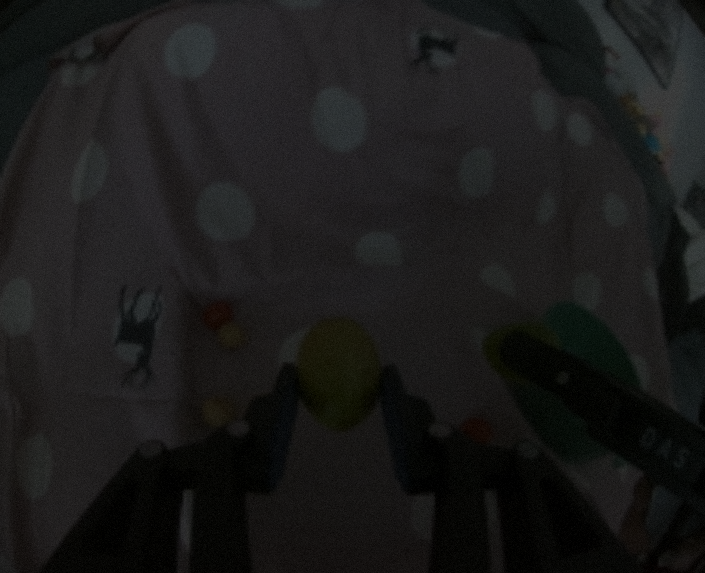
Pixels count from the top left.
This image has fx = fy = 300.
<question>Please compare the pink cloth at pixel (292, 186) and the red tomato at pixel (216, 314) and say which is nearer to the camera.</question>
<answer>the red tomato</answer>
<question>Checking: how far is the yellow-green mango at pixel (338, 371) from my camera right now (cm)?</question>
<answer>10.2 cm</answer>
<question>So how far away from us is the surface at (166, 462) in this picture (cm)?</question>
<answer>5.9 cm</answer>
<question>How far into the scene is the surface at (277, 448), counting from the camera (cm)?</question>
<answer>7.2 cm</answer>
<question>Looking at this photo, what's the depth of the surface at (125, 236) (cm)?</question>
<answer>23.5 cm</answer>
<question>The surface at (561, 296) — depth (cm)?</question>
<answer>43.1 cm</answer>
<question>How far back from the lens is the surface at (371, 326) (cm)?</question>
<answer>31.1 cm</answer>
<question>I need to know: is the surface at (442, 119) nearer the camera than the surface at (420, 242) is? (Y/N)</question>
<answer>Y</answer>
